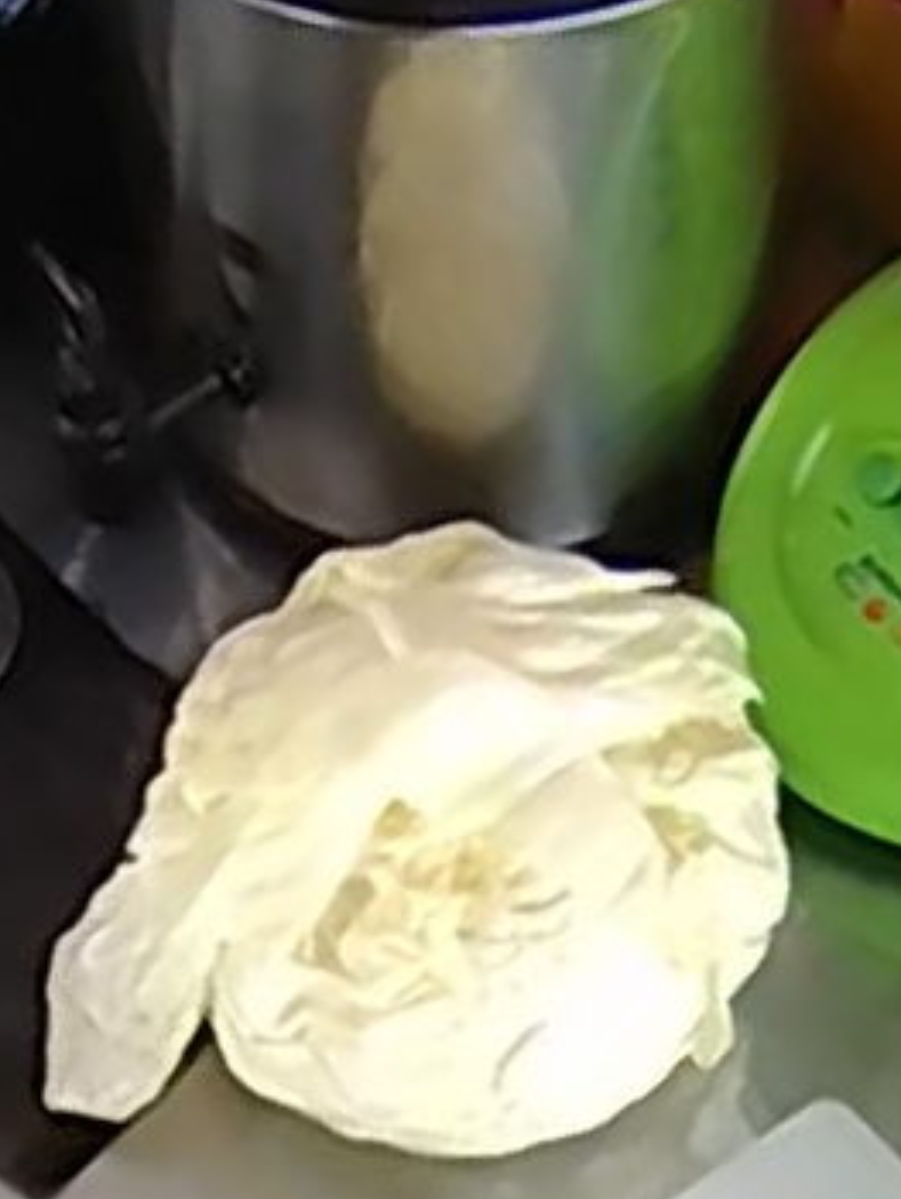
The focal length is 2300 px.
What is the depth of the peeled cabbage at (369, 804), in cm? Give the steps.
Opposite edges: (53, 949), (770, 949)
Actual span ≈ 19.6 cm
Apparent span = 770 - 53 = 717 px
Distance from the camera = focal length × actual span / apparent span = 2300 × 19.6 / 717 = 62.9 cm
